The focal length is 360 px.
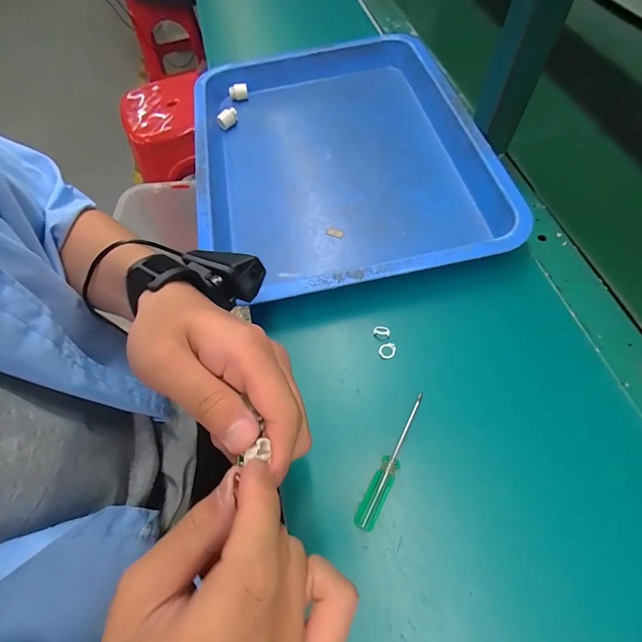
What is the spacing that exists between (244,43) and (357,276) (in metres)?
0.903

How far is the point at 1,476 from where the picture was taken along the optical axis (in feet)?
0.655

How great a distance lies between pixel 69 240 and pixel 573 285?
1.577 feet

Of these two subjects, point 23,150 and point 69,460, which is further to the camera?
point 23,150

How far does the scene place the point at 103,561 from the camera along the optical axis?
27.5 centimetres

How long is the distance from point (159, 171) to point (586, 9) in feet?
3.499

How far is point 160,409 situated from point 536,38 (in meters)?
0.779

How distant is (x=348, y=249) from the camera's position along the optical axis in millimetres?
408

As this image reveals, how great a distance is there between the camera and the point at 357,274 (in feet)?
1.141

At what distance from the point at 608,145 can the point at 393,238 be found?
35.7cm

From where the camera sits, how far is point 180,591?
136mm

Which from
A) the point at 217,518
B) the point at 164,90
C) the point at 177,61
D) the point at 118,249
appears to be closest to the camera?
the point at 217,518

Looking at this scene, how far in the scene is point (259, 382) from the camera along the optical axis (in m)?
0.170

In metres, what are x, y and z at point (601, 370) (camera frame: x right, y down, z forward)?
(0.254, 0.044, 0.327)

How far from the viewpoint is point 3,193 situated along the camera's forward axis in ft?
0.828

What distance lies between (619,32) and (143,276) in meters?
0.896

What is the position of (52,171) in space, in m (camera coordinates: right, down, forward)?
(-0.247, -0.138, 0.332)

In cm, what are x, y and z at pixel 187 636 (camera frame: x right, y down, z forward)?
(-4.1, 9.6, 11.0)

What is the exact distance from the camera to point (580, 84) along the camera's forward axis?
0.568 m

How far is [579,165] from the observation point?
1.722ft

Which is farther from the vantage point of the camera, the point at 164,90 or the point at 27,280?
the point at 164,90

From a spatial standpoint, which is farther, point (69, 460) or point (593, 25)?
point (593, 25)

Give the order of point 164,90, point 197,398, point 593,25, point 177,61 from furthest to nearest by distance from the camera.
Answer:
point 177,61 > point 164,90 > point 593,25 > point 197,398
